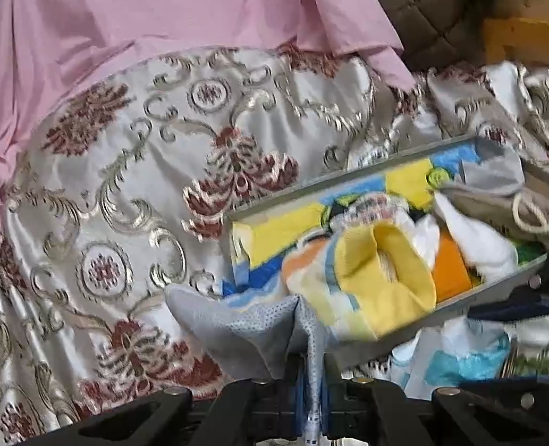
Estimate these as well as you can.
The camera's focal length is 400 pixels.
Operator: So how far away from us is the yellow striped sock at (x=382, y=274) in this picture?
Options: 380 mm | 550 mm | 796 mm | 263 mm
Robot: 263 mm
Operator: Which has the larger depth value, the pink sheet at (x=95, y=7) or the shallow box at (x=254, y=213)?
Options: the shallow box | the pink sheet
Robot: the pink sheet
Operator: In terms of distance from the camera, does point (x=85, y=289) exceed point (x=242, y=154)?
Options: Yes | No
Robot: No
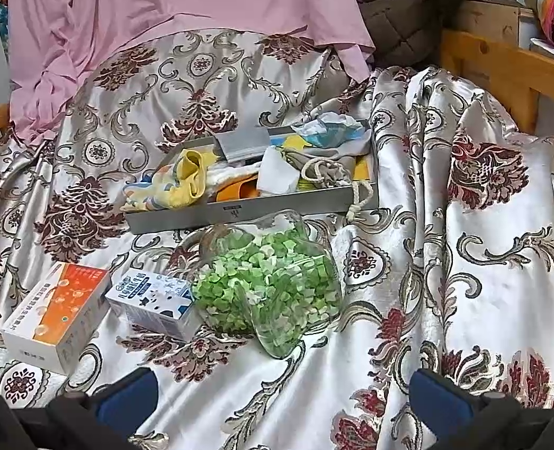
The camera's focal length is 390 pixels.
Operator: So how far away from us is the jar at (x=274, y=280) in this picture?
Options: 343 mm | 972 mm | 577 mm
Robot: 343 mm
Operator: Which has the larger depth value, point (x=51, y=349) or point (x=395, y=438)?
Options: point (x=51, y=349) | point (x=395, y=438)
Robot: point (x=51, y=349)
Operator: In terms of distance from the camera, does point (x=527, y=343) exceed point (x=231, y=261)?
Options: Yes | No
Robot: No
